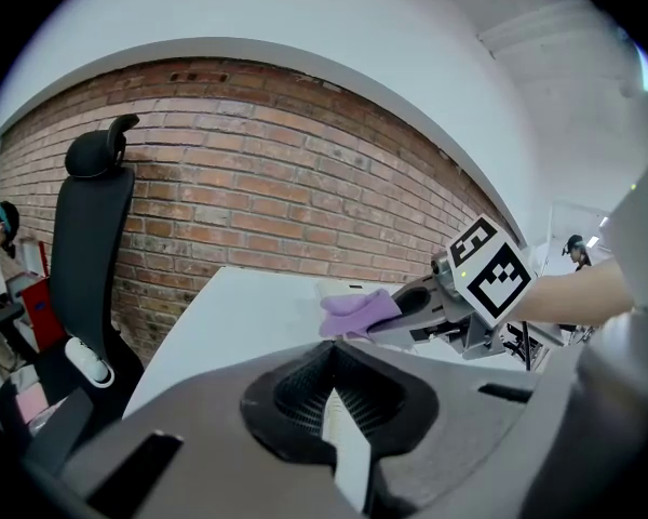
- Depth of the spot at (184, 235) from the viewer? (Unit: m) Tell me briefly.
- It's 0.435 metres away.
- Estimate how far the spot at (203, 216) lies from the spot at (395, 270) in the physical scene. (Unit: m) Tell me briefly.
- It comes to 0.790 metres.
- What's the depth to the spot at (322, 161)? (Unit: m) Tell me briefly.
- Close to 0.500 metres.
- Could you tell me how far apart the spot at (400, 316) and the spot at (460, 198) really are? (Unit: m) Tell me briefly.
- Best guess: 0.982 metres.
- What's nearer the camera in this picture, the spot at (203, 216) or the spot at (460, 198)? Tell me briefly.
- I'd say the spot at (203, 216).
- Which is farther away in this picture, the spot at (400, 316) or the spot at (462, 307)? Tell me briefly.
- The spot at (400, 316) is deeper.
